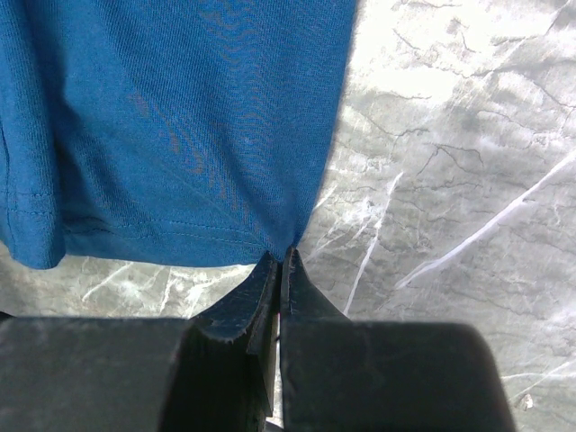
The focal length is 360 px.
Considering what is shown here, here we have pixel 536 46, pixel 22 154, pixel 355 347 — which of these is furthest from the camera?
pixel 22 154

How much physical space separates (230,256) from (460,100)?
0.106 m

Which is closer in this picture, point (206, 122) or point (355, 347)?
point (355, 347)

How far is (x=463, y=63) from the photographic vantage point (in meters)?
0.116

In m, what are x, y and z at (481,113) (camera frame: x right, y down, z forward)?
(0.064, -0.034, 0.121)

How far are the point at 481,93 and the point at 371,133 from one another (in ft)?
0.126

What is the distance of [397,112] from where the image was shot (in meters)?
0.125

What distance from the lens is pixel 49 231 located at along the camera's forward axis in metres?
0.141

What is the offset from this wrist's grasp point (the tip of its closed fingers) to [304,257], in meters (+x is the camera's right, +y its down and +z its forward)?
(0.009, 0.000, 0.001)

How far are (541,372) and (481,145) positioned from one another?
105mm

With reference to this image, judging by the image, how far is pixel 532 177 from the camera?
125mm

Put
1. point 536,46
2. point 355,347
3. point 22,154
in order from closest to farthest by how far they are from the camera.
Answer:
1. point 355,347
2. point 536,46
3. point 22,154

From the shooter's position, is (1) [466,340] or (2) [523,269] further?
(2) [523,269]

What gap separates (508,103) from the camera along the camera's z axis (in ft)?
0.388

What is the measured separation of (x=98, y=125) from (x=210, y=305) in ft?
0.298

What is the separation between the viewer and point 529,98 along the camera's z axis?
117 mm

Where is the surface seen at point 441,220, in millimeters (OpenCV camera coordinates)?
(56, 2, 136)

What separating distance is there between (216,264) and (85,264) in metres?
0.069

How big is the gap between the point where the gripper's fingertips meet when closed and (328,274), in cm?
2.1

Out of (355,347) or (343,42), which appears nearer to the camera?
(355,347)

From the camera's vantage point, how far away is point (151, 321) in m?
0.034

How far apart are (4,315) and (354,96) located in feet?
0.699

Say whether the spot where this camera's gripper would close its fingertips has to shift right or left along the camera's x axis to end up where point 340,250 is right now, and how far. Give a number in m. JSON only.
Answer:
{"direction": "right", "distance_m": 0.024}

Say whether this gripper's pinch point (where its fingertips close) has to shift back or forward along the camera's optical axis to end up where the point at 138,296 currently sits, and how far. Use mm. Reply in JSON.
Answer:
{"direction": "forward", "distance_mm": 23}

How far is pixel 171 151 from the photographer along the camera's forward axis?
5.21 inches

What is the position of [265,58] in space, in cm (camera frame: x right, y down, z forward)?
(-1.0, -5.3, 12.0)

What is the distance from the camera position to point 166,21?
120mm
